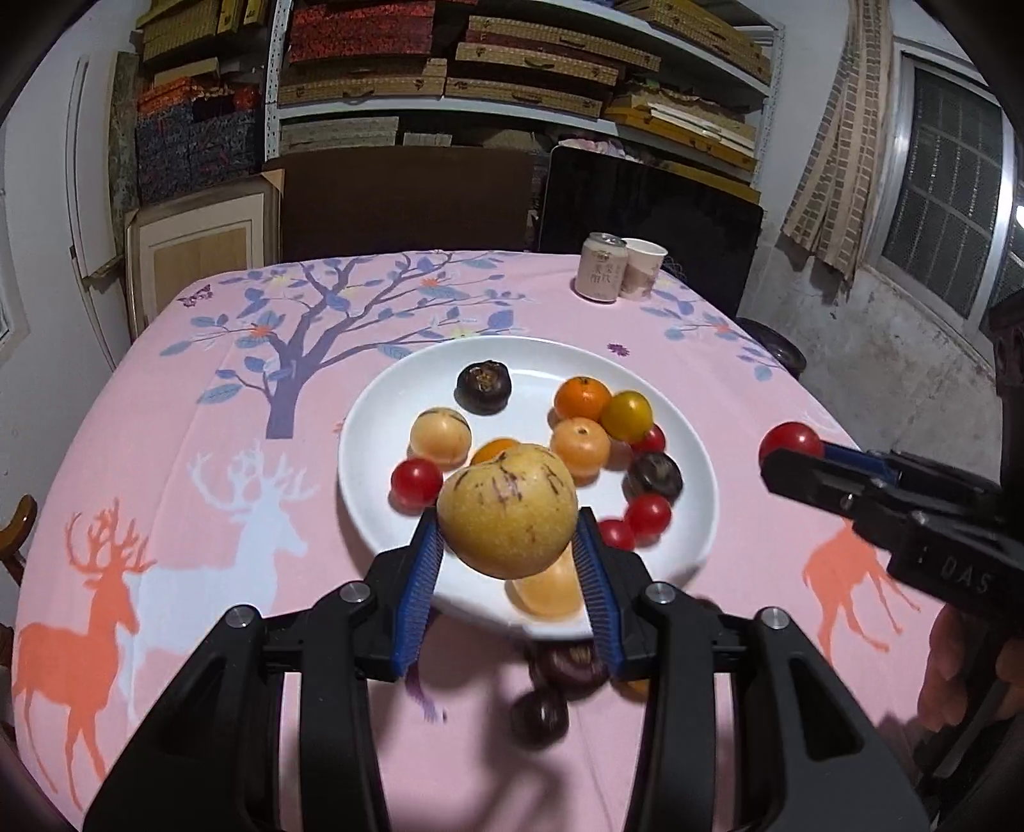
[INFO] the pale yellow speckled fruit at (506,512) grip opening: 4.0 cm
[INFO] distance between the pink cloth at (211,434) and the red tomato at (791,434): 37.2 cm
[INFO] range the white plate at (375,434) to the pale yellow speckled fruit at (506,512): 18.1 cm
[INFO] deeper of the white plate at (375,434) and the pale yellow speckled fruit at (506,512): the white plate
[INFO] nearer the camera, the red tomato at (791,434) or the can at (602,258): the red tomato
